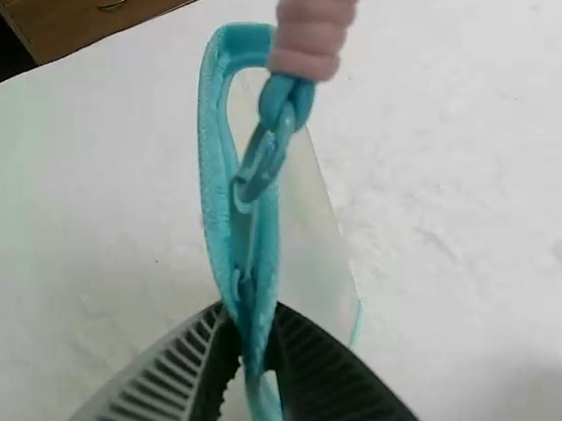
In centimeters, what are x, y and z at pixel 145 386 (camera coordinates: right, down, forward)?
(-2.7, 3.5, 9.0)

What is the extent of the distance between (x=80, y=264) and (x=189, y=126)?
131mm

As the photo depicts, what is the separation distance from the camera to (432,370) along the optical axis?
287 millimetres

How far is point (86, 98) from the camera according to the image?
1.217 ft

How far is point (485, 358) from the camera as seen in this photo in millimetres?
288

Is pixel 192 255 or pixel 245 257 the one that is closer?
pixel 245 257

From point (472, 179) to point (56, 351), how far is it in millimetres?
310

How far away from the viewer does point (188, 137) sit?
354mm

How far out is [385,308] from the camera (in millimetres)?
302

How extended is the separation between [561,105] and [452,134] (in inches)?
3.31

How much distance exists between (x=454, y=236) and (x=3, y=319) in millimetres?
315

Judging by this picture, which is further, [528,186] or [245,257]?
[528,186]

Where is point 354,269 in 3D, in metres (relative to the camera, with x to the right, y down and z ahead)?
(0.049, 0.039, 0.312)

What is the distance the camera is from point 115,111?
365 mm

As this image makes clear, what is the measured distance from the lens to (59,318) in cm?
31.0

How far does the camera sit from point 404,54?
1.216ft

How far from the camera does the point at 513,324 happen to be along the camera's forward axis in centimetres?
29.5

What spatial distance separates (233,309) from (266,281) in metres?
0.011

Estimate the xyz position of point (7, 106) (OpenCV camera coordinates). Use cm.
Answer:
(-22.7, -8.6, 37.2)

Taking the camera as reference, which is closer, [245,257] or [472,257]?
[245,257]

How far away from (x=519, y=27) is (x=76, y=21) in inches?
44.85
